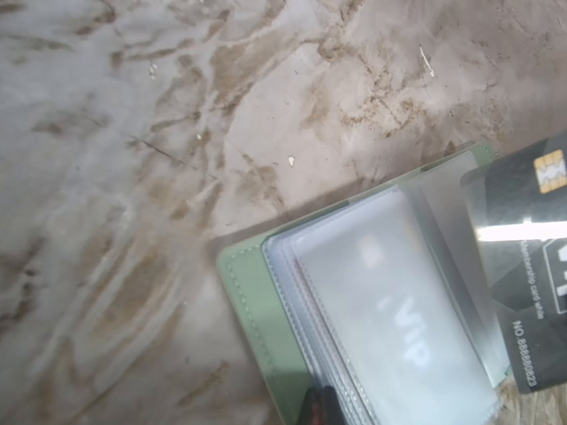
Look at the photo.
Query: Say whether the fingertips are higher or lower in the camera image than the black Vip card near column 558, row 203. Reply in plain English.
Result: The fingertips are lower in the camera image.
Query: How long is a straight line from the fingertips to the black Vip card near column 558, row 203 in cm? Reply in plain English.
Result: Distance from the claw tips to the black Vip card near column 558, row 203 is estimated at 10.7 centimetres.
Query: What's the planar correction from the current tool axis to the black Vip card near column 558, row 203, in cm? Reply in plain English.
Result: To line the gripper up with the black Vip card near column 558, row 203 in its own frame, it should move 8.4 centimetres right and 6.0 centimetres up.
